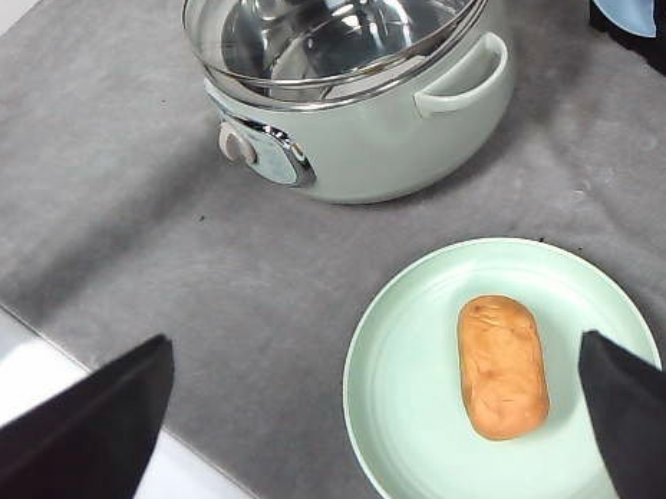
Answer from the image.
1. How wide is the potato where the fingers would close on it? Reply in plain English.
Best guess: 4.9 cm.
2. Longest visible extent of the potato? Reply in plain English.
I'd put the potato at 9.0 cm.
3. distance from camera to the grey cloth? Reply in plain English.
I'd estimate 63.4 cm.
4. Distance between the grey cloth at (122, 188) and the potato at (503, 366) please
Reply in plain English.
Estimated: 42.0 cm.
